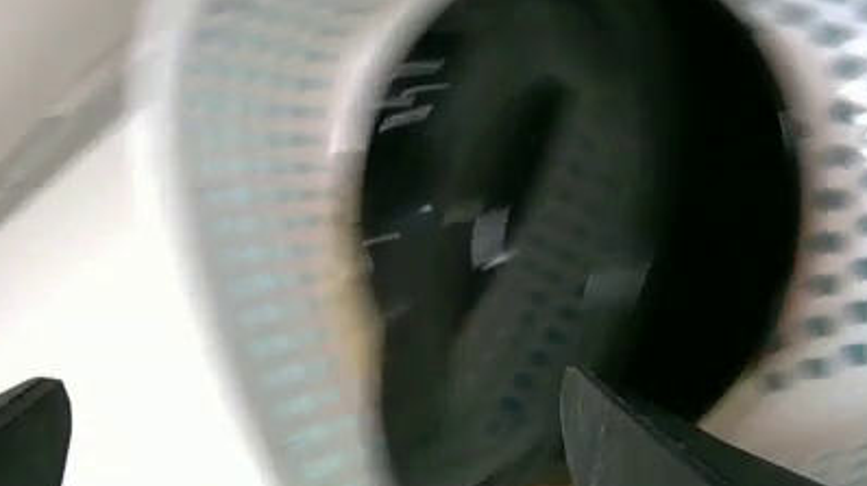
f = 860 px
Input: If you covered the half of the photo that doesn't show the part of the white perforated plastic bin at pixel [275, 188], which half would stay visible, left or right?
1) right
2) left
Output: 2) left
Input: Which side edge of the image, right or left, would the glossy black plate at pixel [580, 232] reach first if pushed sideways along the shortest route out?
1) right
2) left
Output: 1) right
